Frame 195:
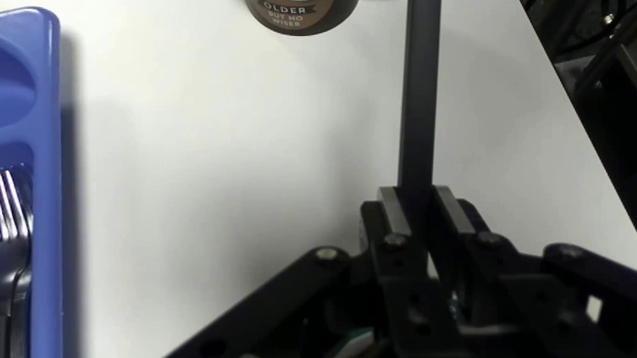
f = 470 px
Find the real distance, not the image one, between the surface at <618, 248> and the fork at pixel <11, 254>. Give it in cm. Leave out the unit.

35.2

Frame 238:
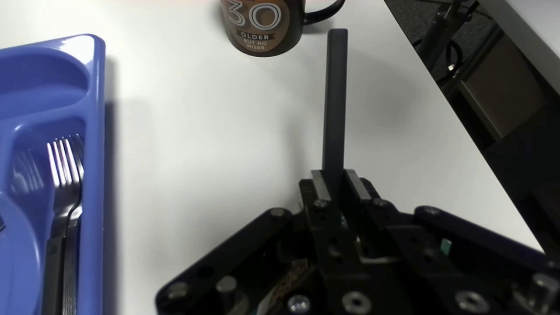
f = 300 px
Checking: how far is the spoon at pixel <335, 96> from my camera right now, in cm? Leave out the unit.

16.7

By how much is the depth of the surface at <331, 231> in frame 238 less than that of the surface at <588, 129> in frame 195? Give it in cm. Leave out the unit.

66.1

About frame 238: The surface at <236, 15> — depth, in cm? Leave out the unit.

29.0

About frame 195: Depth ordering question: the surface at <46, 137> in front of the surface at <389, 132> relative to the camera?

yes

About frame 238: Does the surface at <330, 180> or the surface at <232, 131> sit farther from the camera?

surface at <232, 131>

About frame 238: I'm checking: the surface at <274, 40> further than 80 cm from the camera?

no

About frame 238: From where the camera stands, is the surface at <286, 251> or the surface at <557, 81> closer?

surface at <286, 251>

